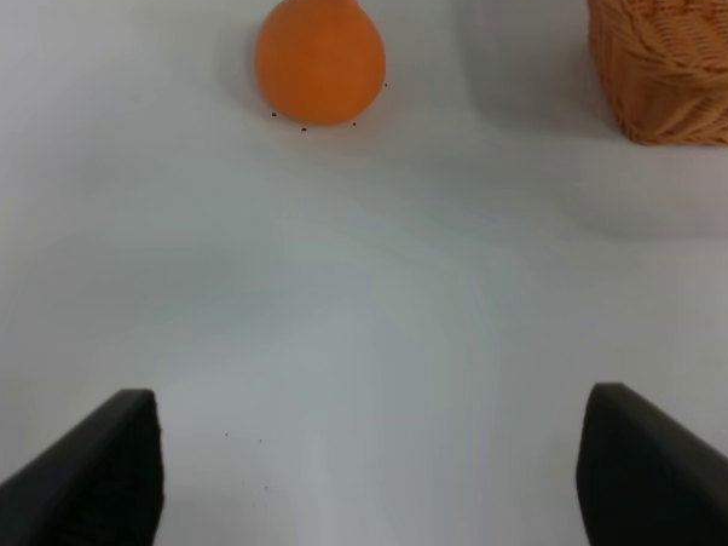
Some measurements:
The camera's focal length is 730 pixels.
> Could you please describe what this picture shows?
A round orange object and part of a brown woven basket sit on a pale, smooth surface, with two dark gripper fingers at the bottom corners.
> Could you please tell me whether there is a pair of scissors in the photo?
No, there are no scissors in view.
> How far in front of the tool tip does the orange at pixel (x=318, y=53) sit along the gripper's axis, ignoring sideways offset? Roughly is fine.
It's 35 cm.
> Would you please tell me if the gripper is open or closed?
The gripper is open.
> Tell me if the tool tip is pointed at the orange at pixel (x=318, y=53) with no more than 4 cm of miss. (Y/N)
Y
